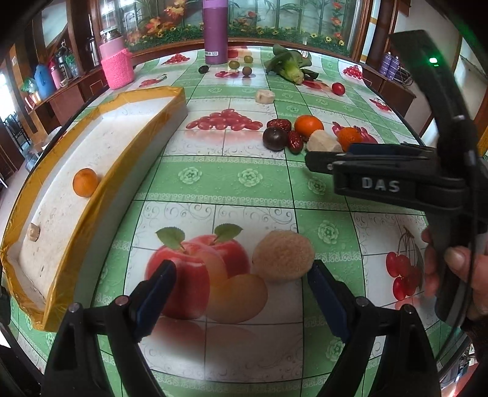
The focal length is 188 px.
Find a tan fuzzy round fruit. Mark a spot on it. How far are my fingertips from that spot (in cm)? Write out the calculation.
Where the fingertips would meet: pixel (240, 259), depth ~ 13.1 cm
Tan fuzzy round fruit: pixel (283, 256), depth ~ 10.7 cm
Ahead = object depth - fingertip depth = 10.7 - 13.1 = -2.4 cm
Right of the fingertips ~ 2.5 cm
Down from the fingertips ~ -0.8 cm
Distance = sqrt(ahead**2 + right**2 + down**2) = sqrt((-2.4)**2 + 2.5**2 + (-0.8)**2) = 3.6 cm
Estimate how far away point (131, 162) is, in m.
0.136
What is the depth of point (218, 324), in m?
0.110
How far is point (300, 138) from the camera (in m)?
0.189
